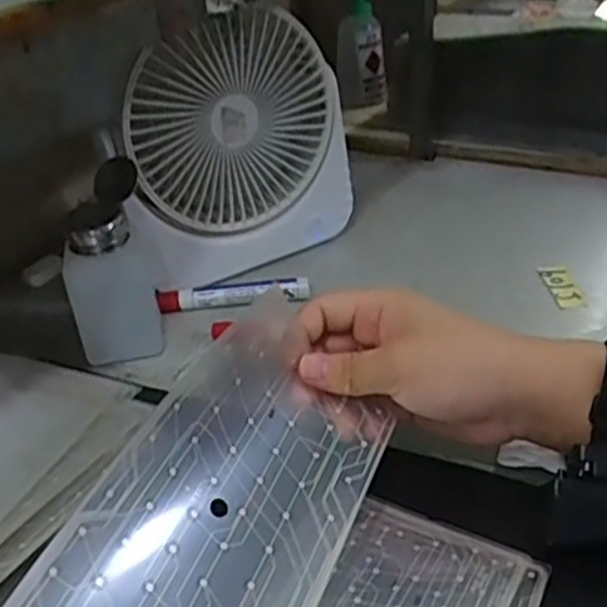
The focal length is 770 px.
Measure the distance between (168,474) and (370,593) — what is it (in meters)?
0.111

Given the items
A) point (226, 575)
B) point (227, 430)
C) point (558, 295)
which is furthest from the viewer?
point (558, 295)

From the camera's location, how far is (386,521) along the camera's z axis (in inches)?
15.48

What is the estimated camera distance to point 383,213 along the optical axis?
69.7 cm

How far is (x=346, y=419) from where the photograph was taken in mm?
401

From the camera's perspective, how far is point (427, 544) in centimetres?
37.7

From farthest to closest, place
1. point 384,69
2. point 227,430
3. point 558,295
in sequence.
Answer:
point 384,69 > point 558,295 > point 227,430

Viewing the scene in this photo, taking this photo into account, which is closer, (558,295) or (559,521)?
(559,521)

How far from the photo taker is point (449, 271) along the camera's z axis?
637 millimetres

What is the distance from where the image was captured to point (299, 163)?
0.614 meters

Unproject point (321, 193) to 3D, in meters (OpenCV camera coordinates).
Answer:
(0.015, -0.089, 0.631)

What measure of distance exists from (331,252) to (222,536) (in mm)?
357

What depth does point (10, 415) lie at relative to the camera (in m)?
0.436

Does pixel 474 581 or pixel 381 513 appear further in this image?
pixel 381 513

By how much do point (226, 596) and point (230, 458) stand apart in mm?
64

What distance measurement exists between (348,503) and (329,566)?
3.2cm

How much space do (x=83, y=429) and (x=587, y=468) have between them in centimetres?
26.1

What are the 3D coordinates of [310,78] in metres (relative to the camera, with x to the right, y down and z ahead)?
(0.005, -0.171, 0.591)

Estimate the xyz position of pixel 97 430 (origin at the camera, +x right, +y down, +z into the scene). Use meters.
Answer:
(-0.113, 0.070, 0.420)

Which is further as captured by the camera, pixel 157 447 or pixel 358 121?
pixel 358 121

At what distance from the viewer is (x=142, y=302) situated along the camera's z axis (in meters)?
0.538

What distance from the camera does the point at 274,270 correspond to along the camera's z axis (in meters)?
0.626

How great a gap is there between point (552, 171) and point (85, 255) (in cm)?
47.1
